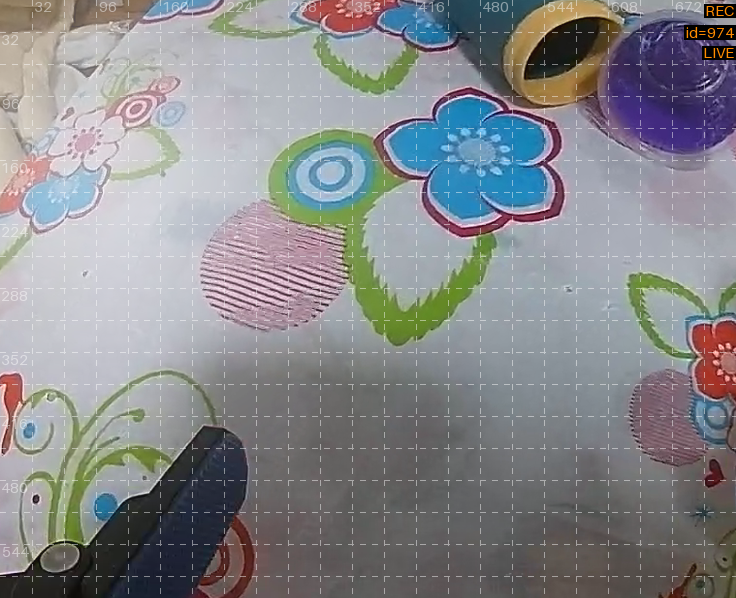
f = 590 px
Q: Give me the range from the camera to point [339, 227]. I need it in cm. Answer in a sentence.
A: Its depth is about 23.4 cm.
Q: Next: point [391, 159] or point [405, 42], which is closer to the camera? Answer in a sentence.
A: Point [391, 159] is nearer.
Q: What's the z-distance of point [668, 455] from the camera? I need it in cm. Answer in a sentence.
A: It's about 17.8 cm away.
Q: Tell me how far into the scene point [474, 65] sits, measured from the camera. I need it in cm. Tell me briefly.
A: About 30.1 cm.
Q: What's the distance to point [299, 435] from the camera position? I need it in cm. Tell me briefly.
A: Maybe 18.5 cm.
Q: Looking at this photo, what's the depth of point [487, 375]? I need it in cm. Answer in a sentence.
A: I'd estimate 19.8 cm.
